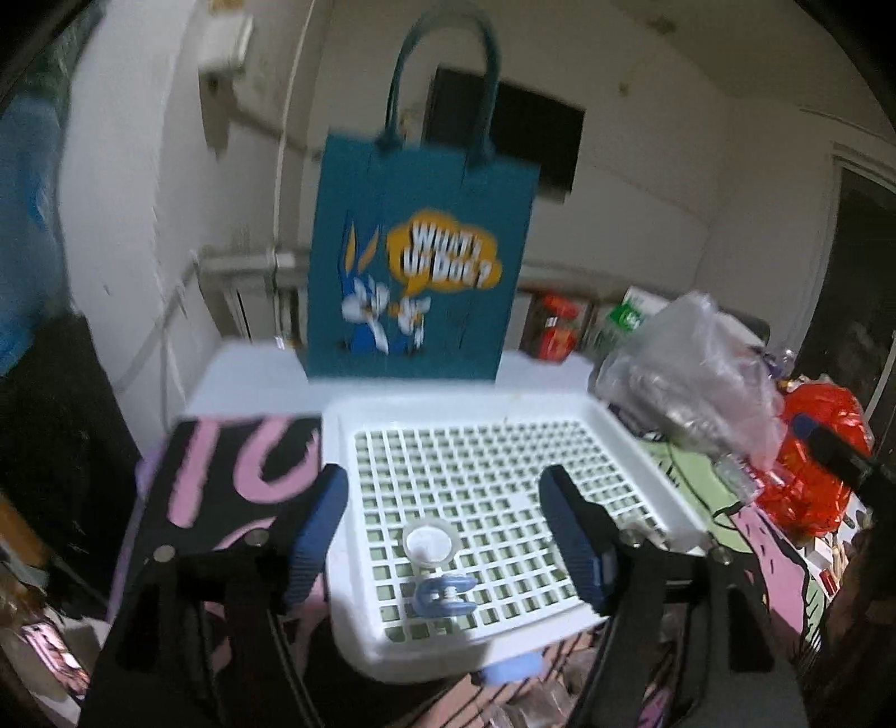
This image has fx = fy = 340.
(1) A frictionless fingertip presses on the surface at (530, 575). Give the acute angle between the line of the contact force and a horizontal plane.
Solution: 89°
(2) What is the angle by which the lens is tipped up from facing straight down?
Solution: 62°
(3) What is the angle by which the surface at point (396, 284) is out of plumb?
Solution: 5°
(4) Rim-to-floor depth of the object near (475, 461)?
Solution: 0.025 m
